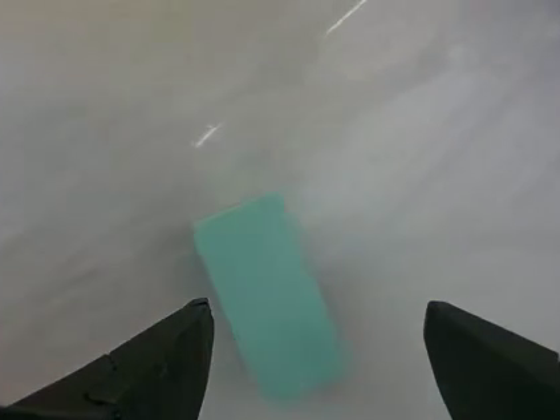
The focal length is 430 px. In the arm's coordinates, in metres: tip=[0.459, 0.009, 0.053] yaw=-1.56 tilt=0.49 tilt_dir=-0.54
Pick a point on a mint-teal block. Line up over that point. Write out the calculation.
Mint-teal block: pixel (247, 245)
Going straight down, the gripper lands at: (299, 311)
Offset right in the image: about -0.016 m
Offset up in the image: about 0.019 m
Image right, in the arm's axes = (cos(yaw), sin(yaw)) = (cos(-1.56), sin(-1.56)) = (0.011, -1.000)
Image up, in the arm's axes = (-sin(yaw), cos(yaw)) = (1.000, 0.011)
Move = offset right * image right + offset up * image up = -0.016 * (0.011, -1.000) + 0.019 * (1.000, 0.011) = (0.019, 0.016) m
Goal = tip + move = (0.459, 0.009) + (0.019, 0.016) = (0.478, 0.025) m
Distance to move = sqrt(0.019^2 + 0.016^2) = 0.025 m
Lined up already (within 0.02 m)? 0.025 >= 0.02, so no
